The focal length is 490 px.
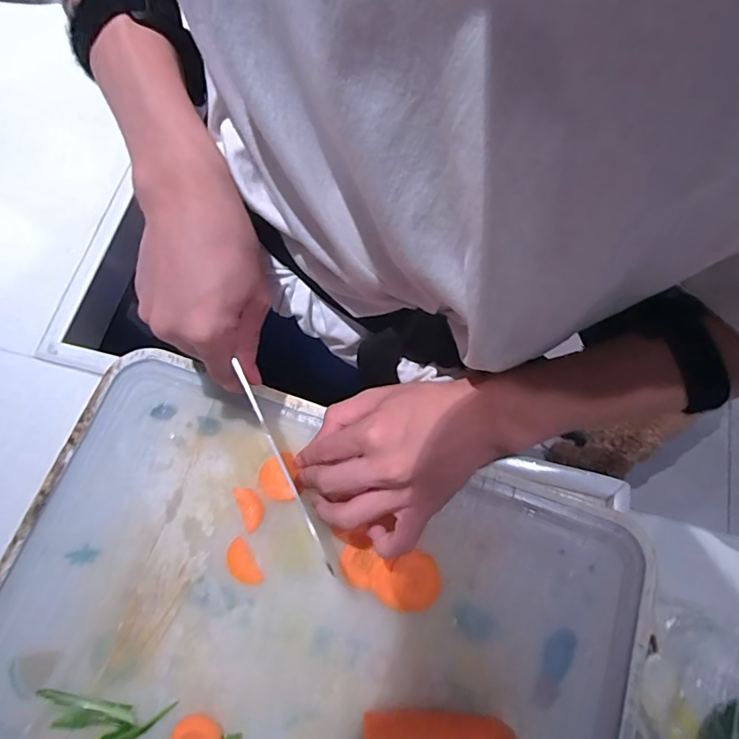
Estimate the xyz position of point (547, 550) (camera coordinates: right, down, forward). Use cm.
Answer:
(12.3, 12.5, 33.9)

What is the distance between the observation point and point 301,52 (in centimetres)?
20.4

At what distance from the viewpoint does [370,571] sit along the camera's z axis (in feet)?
1.06

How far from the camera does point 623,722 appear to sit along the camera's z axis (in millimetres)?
306

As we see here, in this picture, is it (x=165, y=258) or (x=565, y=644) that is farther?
(x=565, y=644)

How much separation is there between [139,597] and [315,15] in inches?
13.41

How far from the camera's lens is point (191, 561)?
33.1 centimetres

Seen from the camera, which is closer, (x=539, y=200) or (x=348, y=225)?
(x=539, y=200)

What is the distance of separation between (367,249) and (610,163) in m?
0.14

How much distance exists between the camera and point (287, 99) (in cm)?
24.2

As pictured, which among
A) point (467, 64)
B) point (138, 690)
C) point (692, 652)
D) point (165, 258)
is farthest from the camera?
point (692, 652)

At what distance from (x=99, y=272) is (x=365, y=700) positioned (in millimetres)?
391

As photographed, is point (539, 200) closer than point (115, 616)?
Yes

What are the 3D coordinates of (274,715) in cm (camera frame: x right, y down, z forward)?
(-5.9, 21.5, 30.5)

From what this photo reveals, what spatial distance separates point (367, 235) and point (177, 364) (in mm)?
186

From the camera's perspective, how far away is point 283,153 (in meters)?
0.25

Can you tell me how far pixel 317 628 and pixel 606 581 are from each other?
0.648ft

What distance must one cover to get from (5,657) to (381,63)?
40.1 cm

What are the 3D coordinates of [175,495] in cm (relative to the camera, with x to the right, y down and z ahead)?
(-13.6, 8.8, 34.4)

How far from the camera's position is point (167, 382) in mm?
371

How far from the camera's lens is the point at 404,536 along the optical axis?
290mm

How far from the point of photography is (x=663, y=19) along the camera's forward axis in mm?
147

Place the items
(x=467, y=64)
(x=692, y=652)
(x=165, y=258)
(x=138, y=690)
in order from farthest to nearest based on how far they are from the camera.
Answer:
(x=692, y=652) > (x=138, y=690) > (x=165, y=258) > (x=467, y=64)
